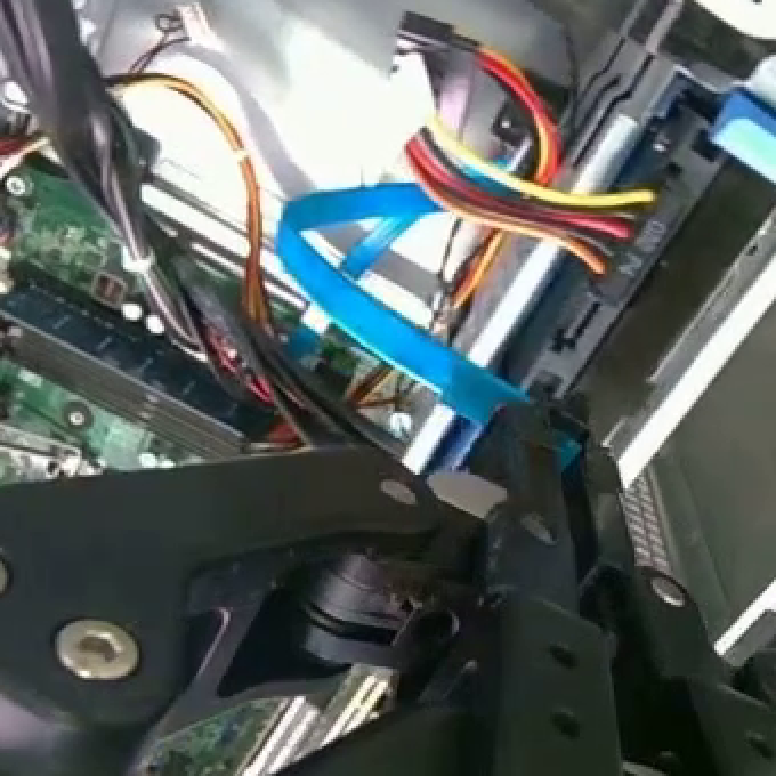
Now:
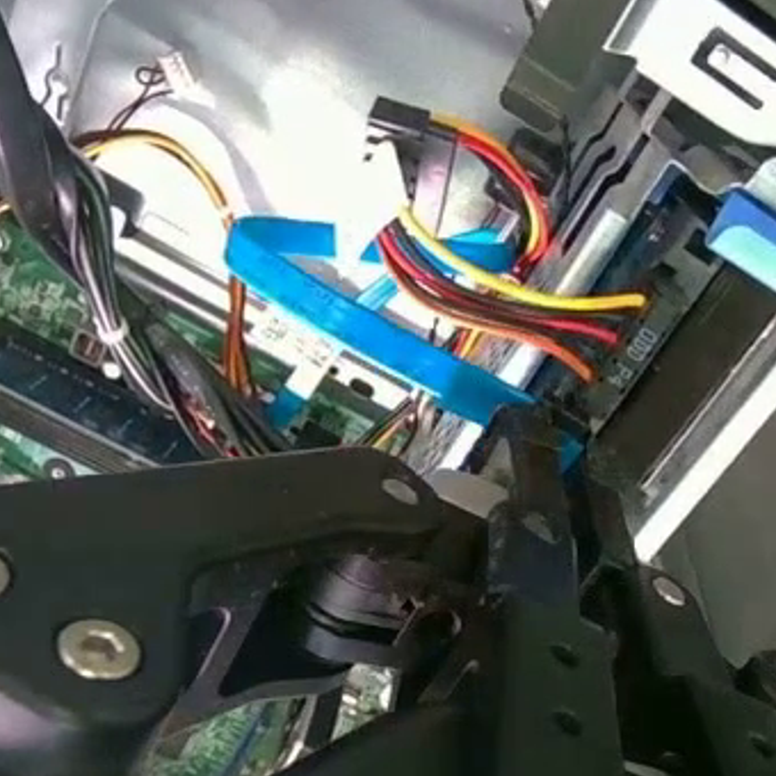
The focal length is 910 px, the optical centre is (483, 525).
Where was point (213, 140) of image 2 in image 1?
[227, 87]
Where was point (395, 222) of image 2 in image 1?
[423, 130]
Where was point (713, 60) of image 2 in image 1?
out of view
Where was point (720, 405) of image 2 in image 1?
[722, 299]
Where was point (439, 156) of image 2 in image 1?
[462, 70]
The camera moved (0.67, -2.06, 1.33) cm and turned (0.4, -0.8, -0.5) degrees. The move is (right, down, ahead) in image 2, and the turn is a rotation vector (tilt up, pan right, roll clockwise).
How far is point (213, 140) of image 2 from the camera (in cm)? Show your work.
Match in image 1: (227, 87)
Lens distortion: small
With the camera's turn undone = (227, 87) rotated by (-0.4, 0.8, 0.5) degrees = (245, 94)
Disparity in y = 94 - 140 = -46 px
Pixels from centre = 94 - 525 = -431 px
Depth = (focal length · move down - pixels from centre · move ahead) / disparity = (910 · (-2.06) - (-431) · 1.33) / (-46) = (-1874.6 - (-573.23)) / (-46) = -1301.37 / (-46) = 28.3 cm
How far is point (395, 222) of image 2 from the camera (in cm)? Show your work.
Match in image 1: (423, 130)
Lens distortion: small
With the camera's turn undone = (423, 130) rotated by (-0.4, 0.8, 0.5) degrees = (439, 137)
Disparity in y = 137 - 222 = -85 px
Pixels from centre = 137 - 525 = -388 px
Depth = (focal length · move down - pixels from centre · move ahead) / disparity = (910 · (-2.06) - (-388) · 1.33) / (-85) = (-1874.6 - (-516.04)) / (-85) = -1358.56 / (-85) = 16.0 cm
